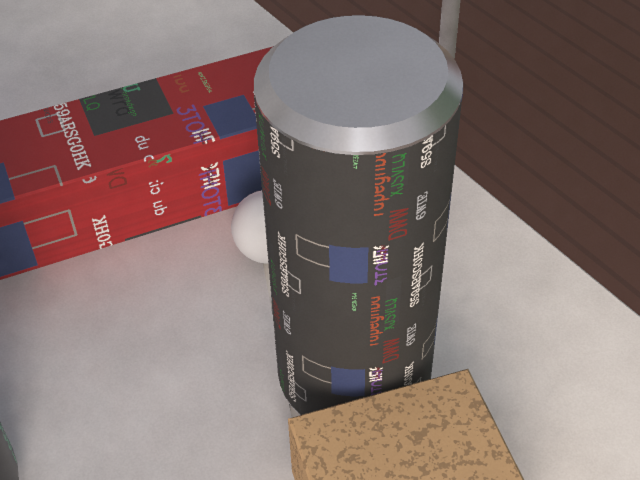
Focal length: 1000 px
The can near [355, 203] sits 250 mm from the camera.
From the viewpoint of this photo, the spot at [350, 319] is 285 mm away.
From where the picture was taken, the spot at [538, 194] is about 1577 mm away.
